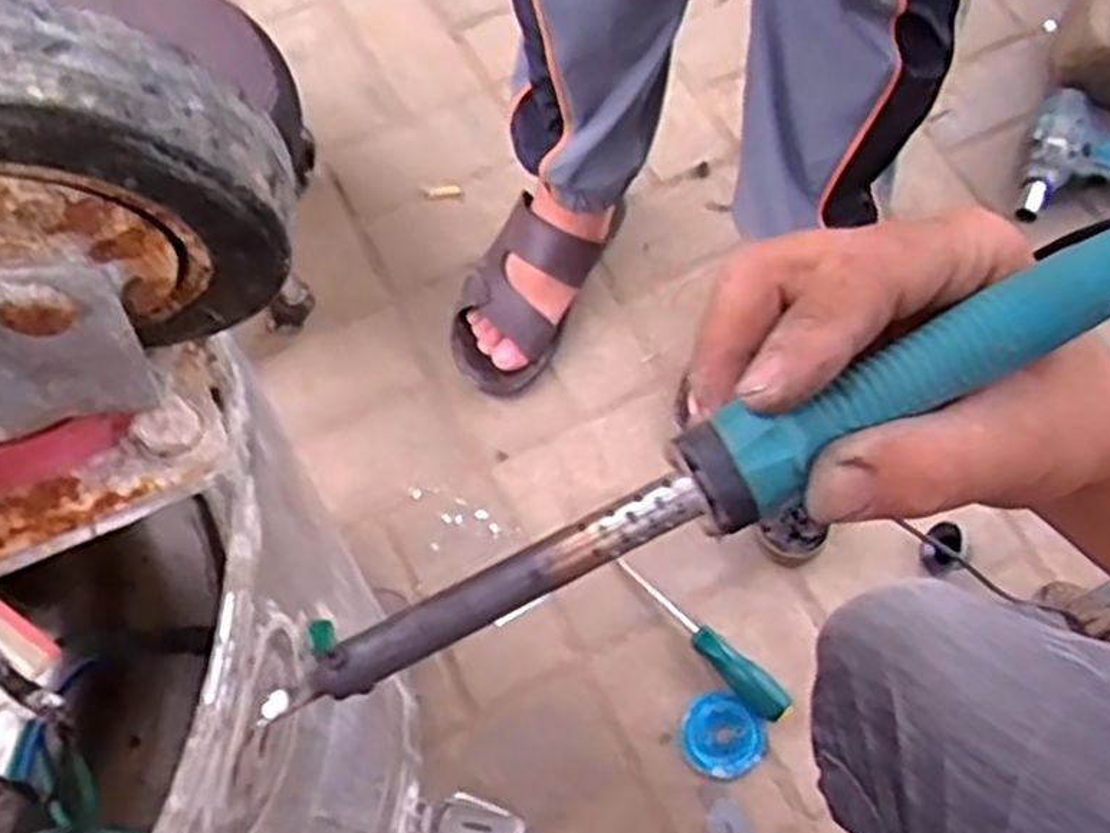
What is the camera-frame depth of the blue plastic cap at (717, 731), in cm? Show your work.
Opposite edges: (676, 737), (767, 738)
Real size across the line of sight ≈ 7.5 cm
Apparent size = √((767 - 676)² + (738 - 737)²) = 91 px
Focal length ≈ 1010 px
Distance = focal length · real size / apparent size = 1010 · 7.5 / 91 = 83.2 cm
